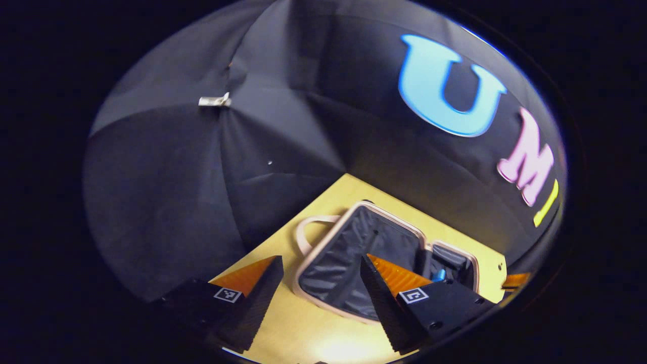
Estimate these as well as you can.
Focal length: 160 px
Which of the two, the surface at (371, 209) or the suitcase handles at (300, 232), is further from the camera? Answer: The surface at (371, 209) is the farther one.
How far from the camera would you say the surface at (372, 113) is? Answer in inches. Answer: 16.6 in.
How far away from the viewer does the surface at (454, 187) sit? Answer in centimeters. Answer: The camera is 42.3 cm from the surface at (454, 187).
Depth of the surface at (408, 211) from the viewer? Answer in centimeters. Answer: Looks like 56.3 cm.
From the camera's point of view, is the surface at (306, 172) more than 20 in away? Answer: Yes
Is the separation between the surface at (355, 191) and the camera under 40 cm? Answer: No
